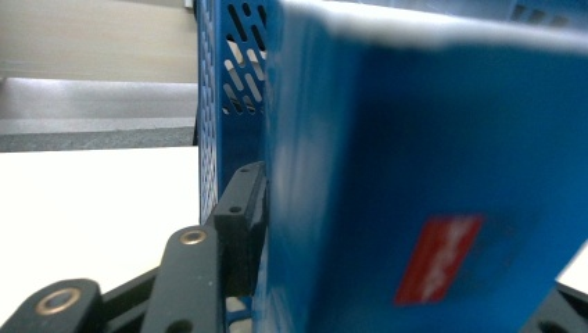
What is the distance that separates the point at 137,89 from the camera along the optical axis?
160.0cm

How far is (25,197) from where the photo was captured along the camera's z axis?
0.308m

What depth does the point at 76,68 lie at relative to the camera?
4.294 feet

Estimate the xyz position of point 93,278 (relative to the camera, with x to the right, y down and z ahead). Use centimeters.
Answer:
(-17.5, 9.7, 26.0)

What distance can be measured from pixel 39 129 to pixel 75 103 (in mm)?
216

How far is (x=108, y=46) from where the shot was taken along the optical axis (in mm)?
1299

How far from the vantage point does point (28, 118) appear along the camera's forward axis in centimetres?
145.5

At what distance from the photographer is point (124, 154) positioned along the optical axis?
1.275 feet

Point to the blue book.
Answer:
(418, 172)

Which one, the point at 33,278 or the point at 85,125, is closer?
the point at 33,278

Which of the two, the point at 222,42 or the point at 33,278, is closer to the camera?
the point at 222,42

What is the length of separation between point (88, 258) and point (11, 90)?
174.7 cm

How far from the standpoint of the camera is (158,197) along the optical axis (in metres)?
0.344

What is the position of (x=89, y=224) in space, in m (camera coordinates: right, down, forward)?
(-0.206, 0.058, 0.300)

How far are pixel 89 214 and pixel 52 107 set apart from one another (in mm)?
1608

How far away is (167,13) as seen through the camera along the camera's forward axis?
129.7 cm

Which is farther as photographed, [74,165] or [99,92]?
[99,92]

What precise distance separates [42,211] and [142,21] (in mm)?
1256
